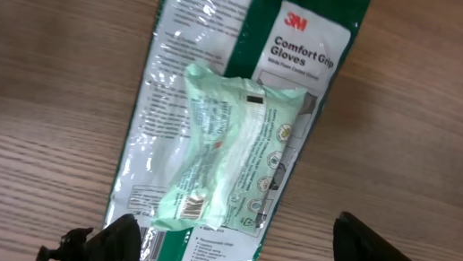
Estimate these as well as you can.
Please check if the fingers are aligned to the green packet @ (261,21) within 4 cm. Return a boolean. false
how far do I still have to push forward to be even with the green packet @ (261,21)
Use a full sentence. Looking down the gripper's axis, the fingertips are behind the green packet @ (261,21) by 5.2 in.
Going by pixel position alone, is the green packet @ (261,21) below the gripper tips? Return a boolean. False.
